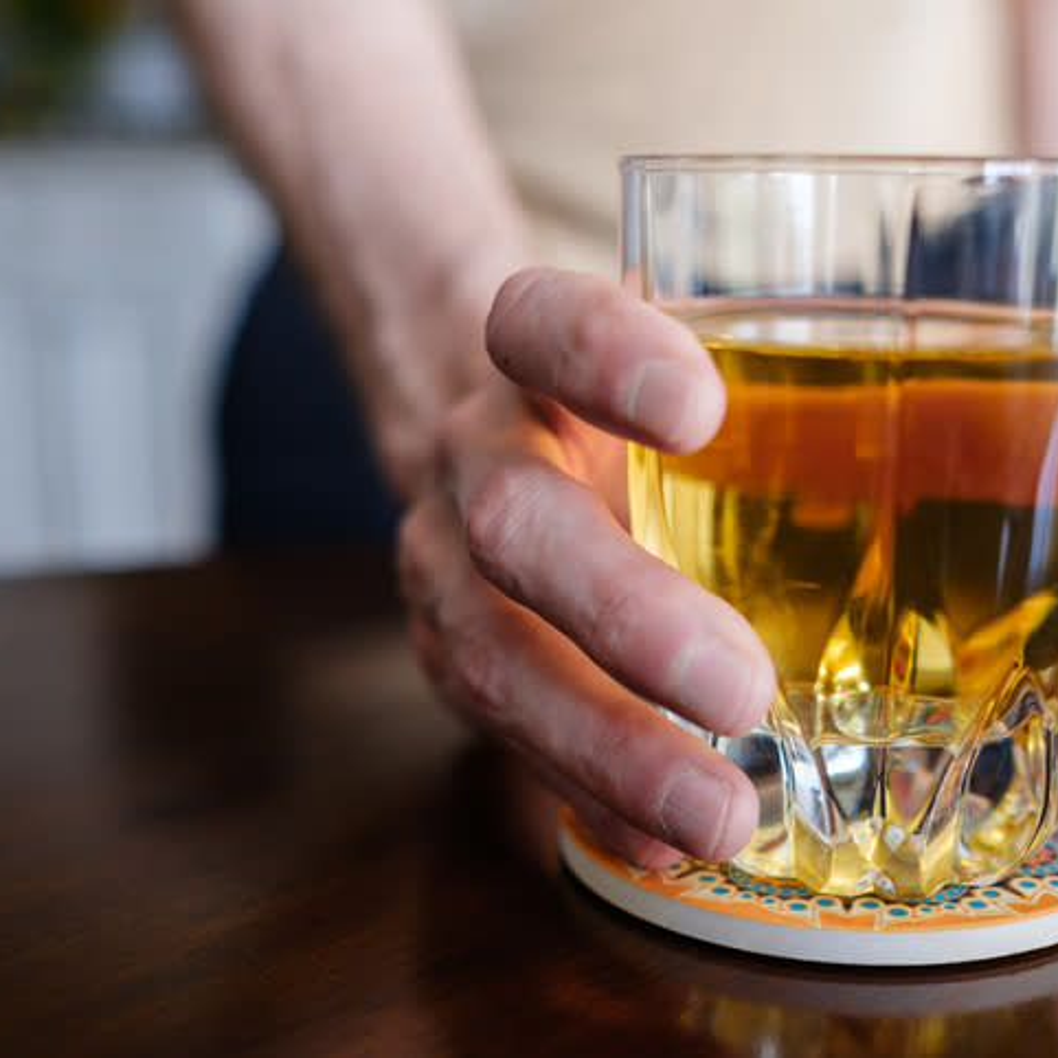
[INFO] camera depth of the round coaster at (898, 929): 31.8cm
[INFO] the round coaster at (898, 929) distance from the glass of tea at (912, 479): 6.3cm
